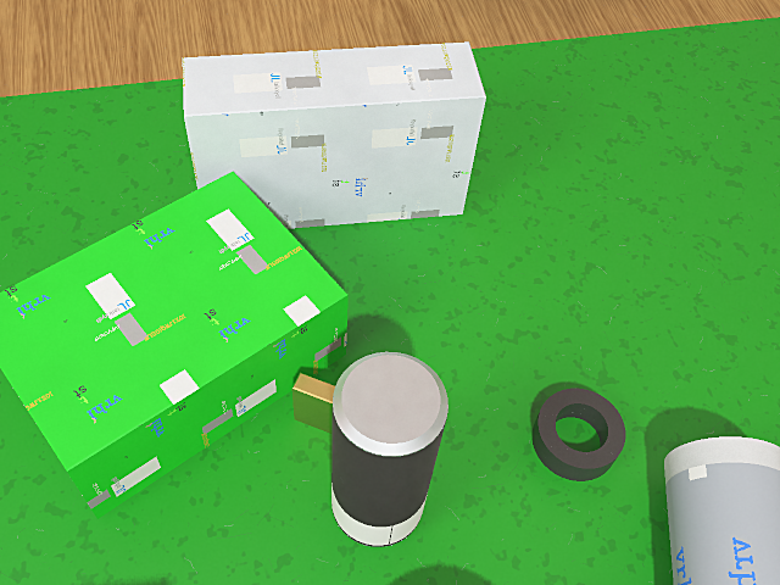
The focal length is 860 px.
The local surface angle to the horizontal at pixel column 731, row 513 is 23 degrees.
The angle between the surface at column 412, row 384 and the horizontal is 0 degrees.
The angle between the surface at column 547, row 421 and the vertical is 90 degrees.
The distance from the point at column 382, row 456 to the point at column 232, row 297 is 15.8 cm.
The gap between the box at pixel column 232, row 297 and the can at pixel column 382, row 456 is 6.4 cm.
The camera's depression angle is 55 degrees.
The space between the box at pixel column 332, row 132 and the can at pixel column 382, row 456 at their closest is 18.2 cm.
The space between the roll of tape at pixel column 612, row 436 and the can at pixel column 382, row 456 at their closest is 7.6 cm.
